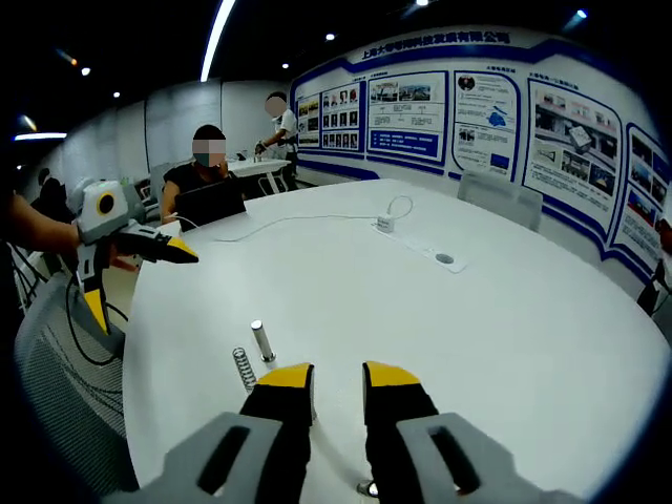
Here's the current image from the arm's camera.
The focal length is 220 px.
What is the distance between the camera and pixel 322,438 (metres)? No need to be exact. Answer in JSON.
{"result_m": 0.15}
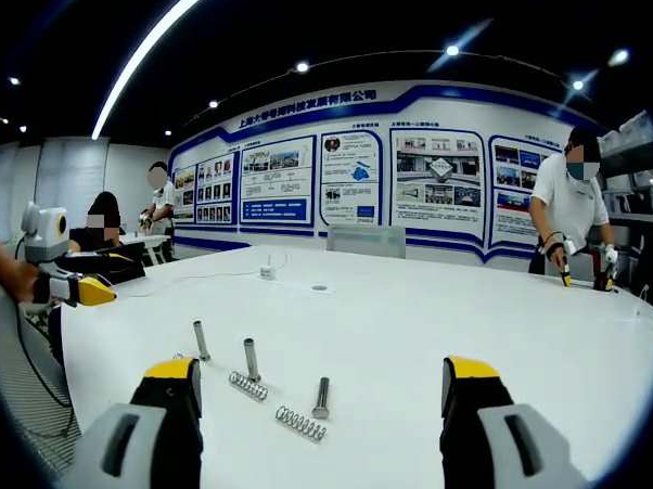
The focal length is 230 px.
What is the distance between the camera and pixel 268,241 (metres)? No need to be exact. Answer in JSON.
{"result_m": 2.87}
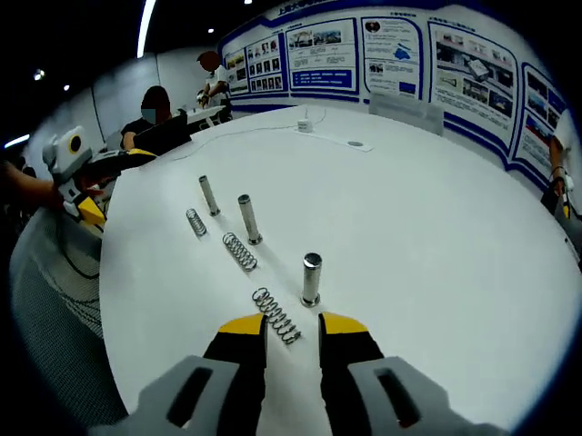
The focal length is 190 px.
What is the distance between the camera and pixel 438,228 (metres)? No need to be exact. Answer in JSON.
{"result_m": 0.21}
